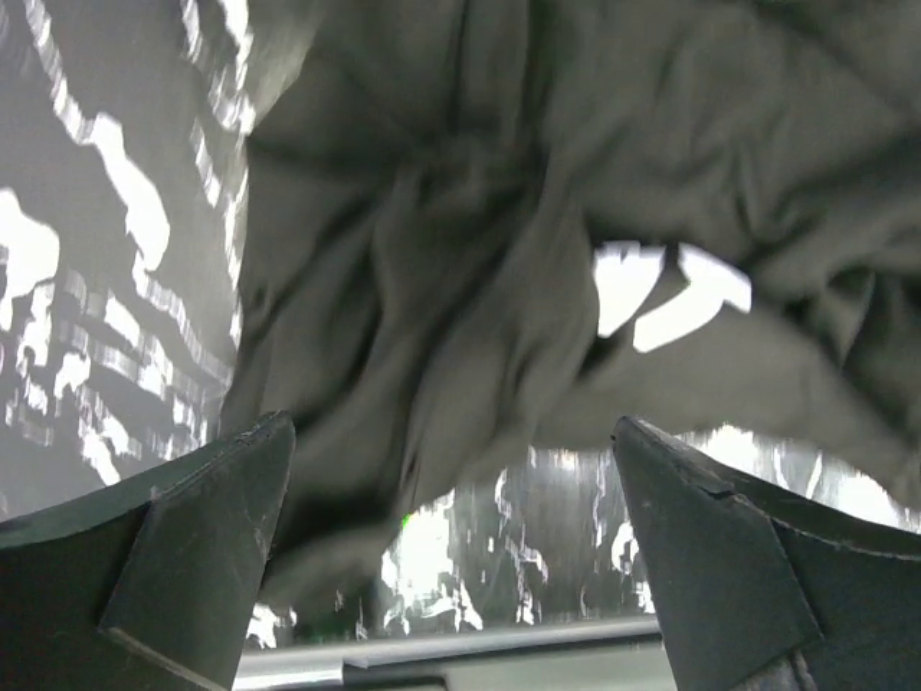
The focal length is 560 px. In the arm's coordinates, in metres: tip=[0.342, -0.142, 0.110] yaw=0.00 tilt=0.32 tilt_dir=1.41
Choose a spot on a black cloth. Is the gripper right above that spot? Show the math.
Black cloth: pixel (455, 150)
Spot straight below the gripper: (448, 310)
Error right in the picture: about 0.003 m
Error up in the picture: about 0.052 m
Picture right, in the arm's axes = (cos(yaw), sin(yaw)) = (cos(0.00), sin(0.00)) = (1.000, 0.000)
Picture up, in the arm's axes = (-sin(yaw), cos(yaw)) = (0.000, 1.000)
Move = error right * picture right + error up * picture up = 0.003 * (1.000, 0.000) + 0.052 * (0.000, 1.000) = (0.003, 0.052) m
New position = tip + move = (0.342, -0.142) + (0.003, 0.052) = (0.345, -0.090) m
Length of the move = sqrt(0.003^2 + 0.052^2) = 0.052 m
Lined up (within 0.02 m)? 0.052 >= 0.02, so no
